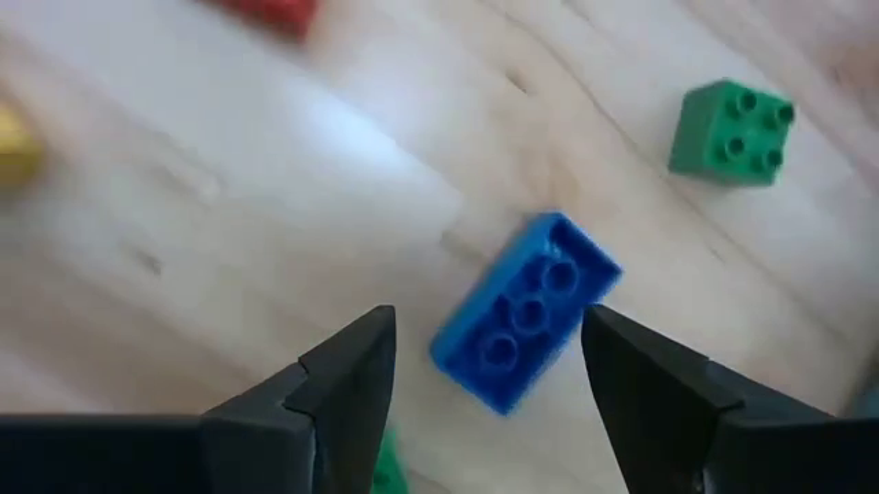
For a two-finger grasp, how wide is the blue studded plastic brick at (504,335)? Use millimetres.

37 mm

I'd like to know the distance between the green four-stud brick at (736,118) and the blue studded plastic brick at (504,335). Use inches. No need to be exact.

4 in

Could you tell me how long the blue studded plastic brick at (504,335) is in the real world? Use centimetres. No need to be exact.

7 cm

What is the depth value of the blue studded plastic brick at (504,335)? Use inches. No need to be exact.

6 in

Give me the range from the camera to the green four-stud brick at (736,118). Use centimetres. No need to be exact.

15 cm

